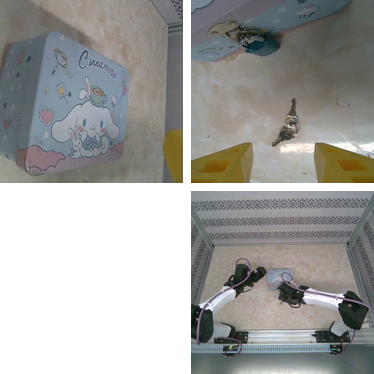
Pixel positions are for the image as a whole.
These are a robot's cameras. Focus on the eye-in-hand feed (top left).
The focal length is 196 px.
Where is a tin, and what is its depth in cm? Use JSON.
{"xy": [63, 95], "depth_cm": 19.0}
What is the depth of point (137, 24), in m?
0.528
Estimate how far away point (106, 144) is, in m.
0.243
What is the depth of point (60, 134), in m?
0.185
